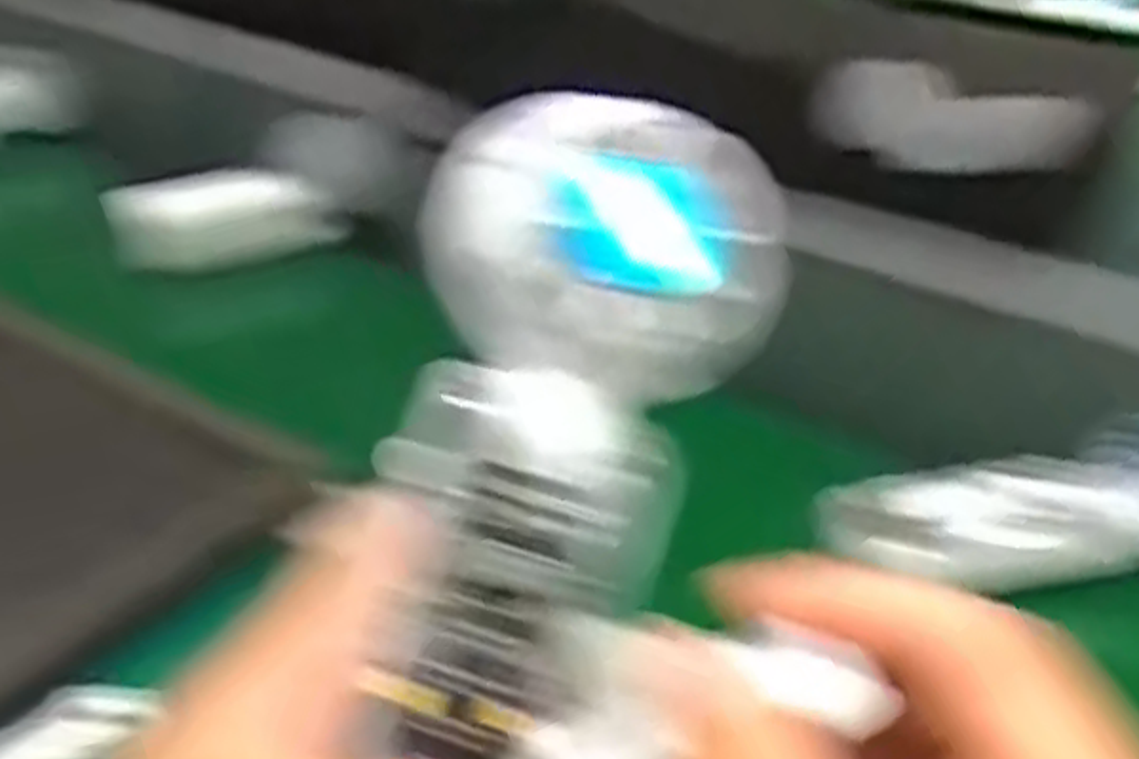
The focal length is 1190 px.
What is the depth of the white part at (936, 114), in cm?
85.1
